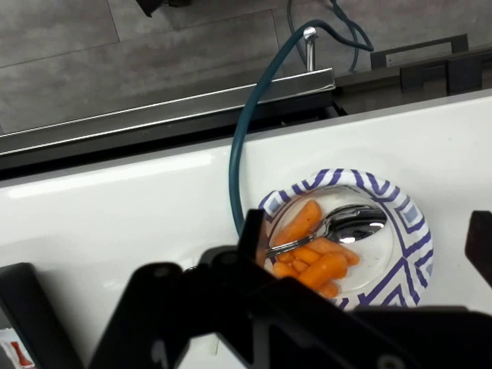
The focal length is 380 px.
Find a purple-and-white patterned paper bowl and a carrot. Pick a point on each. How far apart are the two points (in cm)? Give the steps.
Purple-and-white patterned paper bowl: pixel (418, 248), depth ≈ 28.8 cm
Carrot: pixel (302, 223), depth ≈ 30.9 cm
Offset across the image ≈ 9.0 cm
Depth offset = 30.9 - 28.8 = 2.1 cm
Total distance = √(offset across the image² + depth offset²) = √(9.0² + 2.1²) = 9.2 cm
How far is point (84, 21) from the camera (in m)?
1.107
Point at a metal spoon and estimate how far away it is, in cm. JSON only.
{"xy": [356, 223], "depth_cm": 31.1}
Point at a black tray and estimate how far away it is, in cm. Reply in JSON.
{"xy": [41, 310], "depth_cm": 34.0}
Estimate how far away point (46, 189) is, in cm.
32.5
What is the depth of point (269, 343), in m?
0.099
